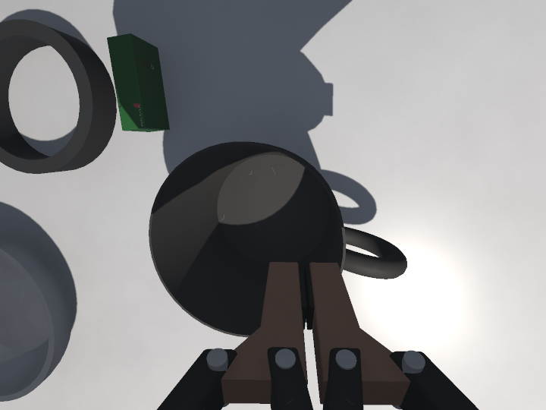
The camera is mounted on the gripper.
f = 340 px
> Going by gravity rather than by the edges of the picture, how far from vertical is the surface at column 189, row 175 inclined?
3 degrees
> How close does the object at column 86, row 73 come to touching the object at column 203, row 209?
8.1 cm
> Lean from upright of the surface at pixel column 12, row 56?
0 degrees
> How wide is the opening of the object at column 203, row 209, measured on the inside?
8.8 cm
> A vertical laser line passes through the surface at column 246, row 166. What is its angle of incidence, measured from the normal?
1 degree
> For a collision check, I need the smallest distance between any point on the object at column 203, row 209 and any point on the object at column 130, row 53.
4.5 cm
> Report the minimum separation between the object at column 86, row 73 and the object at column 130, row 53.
2.1 cm
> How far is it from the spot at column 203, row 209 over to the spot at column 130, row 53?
9.7 cm
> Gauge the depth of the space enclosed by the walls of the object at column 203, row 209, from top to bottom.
7.3 cm
